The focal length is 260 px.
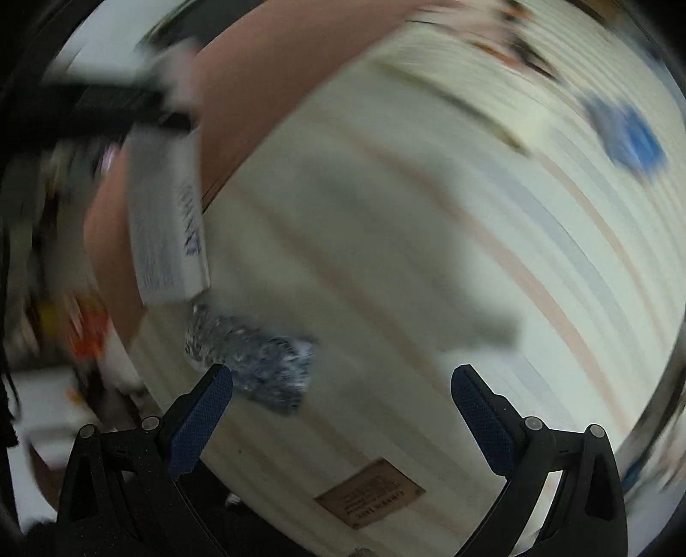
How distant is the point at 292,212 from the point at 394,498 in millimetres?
210

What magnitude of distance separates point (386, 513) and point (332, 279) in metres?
0.176

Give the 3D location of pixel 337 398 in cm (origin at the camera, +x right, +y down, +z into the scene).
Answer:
(-0.2, 6.6, 15.3)

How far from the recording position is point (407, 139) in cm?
14.6

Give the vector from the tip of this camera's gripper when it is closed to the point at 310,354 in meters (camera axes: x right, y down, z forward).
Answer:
(-0.019, 0.002, 0.029)

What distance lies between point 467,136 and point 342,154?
0.277ft

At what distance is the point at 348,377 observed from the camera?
0.152 m

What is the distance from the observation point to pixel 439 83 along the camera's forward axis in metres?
0.140

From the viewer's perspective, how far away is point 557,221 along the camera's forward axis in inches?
4.83

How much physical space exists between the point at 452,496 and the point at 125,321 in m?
0.329

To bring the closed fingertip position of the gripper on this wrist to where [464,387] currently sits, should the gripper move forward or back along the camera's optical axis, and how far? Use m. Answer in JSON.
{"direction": "back", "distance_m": 0.036}

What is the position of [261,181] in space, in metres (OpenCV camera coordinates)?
(-0.056, -0.077, 0.169)

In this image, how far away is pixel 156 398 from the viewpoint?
193mm

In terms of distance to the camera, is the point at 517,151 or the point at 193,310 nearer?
the point at 517,151

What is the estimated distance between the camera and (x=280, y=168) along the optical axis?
166 millimetres

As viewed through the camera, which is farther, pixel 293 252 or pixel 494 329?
pixel 293 252

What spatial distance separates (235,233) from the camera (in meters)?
0.172

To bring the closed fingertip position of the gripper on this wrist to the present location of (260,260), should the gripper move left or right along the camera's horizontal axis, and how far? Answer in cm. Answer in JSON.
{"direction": "left", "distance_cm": 5.3}

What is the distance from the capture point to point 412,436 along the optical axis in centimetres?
14.2

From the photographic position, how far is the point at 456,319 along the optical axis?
138 millimetres

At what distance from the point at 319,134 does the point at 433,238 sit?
10.5cm

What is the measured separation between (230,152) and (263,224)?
0.077 metres

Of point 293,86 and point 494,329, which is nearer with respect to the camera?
point 494,329

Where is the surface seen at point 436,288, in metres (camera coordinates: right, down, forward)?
(0.054, -0.002, 0.141)

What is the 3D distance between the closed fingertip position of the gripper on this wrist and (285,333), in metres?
0.049
